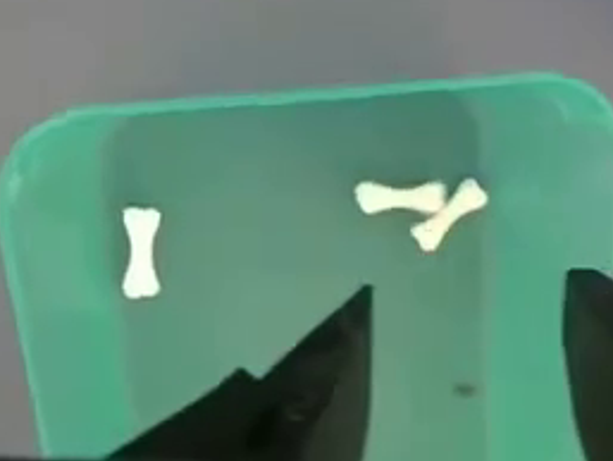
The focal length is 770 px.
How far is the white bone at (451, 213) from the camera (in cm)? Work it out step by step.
Real span ≈ 2.4 cm
Opposite edges: (420, 243), (479, 187)
Span in the image = sqrt((479 - 420)^2 + (243 - 187)^2) = 81 px
Depth = focal length * real span / span in the image = 770 * 2.4 / 81 = 22.8 cm
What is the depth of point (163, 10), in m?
0.204
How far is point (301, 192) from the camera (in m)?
0.223
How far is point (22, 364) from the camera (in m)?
0.217
